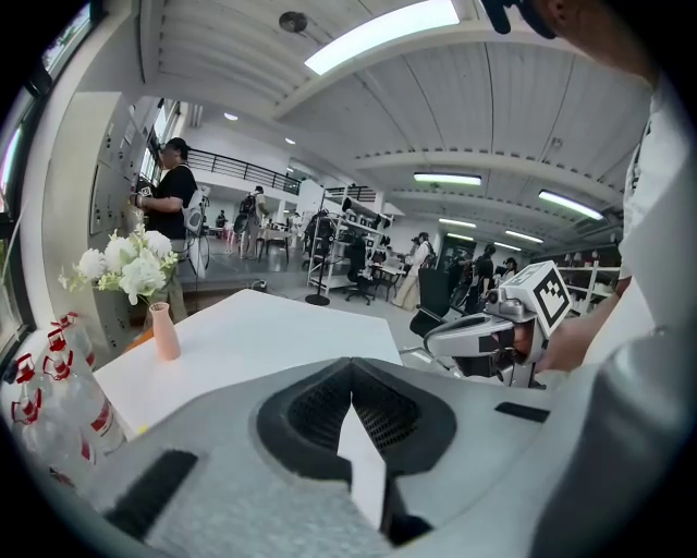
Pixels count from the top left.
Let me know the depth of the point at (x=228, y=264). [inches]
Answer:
116.2 in.
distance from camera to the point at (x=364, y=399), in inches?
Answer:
3.4 in.
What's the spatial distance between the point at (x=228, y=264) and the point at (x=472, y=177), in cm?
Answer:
476.7 cm.
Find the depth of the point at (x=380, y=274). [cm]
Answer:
358.6 cm.
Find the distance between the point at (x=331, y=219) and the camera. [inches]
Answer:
119.9 in.
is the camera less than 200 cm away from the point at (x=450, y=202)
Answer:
Nope.
